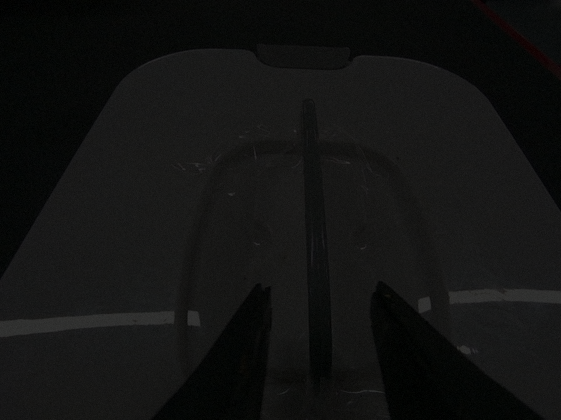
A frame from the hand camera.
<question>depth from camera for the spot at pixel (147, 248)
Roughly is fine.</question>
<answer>Approx. 13 cm</answer>
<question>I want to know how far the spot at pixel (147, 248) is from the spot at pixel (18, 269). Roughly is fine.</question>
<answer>Approx. 4 cm</answer>
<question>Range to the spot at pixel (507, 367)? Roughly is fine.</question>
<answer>Approx. 11 cm</answer>
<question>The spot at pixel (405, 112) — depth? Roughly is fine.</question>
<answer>Approx. 20 cm</answer>
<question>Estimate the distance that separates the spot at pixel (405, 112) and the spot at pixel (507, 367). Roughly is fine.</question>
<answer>Approx. 14 cm</answer>
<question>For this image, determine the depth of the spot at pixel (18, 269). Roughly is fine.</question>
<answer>Approx. 13 cm</answer>
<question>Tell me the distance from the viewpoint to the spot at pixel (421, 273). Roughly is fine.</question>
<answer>Approx. 14 cm</answer>
